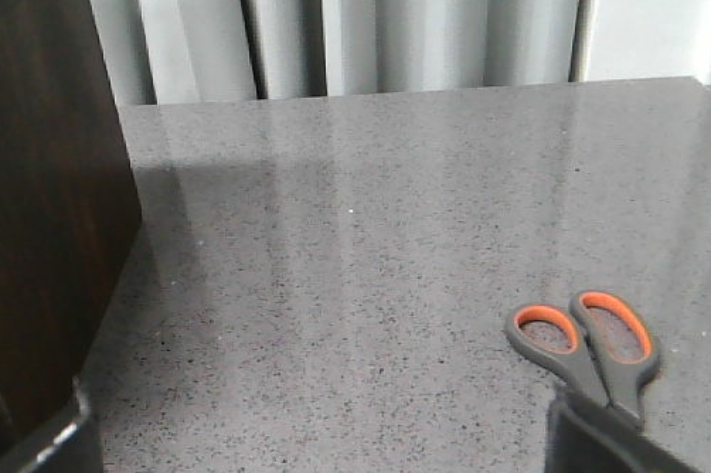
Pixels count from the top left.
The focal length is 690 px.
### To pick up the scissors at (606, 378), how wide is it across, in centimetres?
7.6cm

